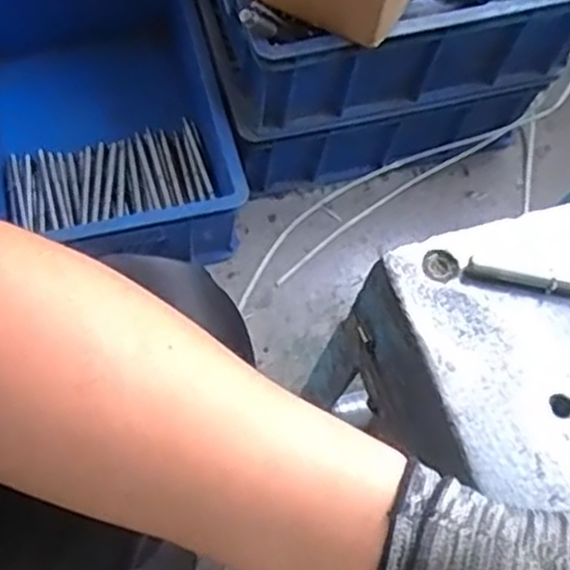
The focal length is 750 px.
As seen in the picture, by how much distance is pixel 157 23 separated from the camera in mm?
989

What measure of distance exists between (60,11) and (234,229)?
38.9 centimetres

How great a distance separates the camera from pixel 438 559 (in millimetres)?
279

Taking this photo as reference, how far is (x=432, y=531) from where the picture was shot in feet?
0.925

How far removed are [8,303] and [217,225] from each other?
0.636m

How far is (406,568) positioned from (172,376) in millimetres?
112

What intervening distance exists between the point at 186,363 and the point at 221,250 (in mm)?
623

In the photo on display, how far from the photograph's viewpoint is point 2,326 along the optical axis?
0.298 meters

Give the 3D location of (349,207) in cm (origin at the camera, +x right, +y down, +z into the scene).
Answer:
(7.7, -10.2, 97.9)

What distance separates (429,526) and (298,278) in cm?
66.9

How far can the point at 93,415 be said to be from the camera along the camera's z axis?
0.298 meters

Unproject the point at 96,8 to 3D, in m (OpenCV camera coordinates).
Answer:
(-0.258, -0.376, 0.977)

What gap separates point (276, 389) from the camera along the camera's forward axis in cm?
32.3

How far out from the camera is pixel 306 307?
92.9cm

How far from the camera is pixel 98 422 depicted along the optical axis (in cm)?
29.7

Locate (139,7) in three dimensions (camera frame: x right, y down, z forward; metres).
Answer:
(-0.200, -0.376, 0.979)

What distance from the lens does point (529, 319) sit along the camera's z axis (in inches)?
18.20
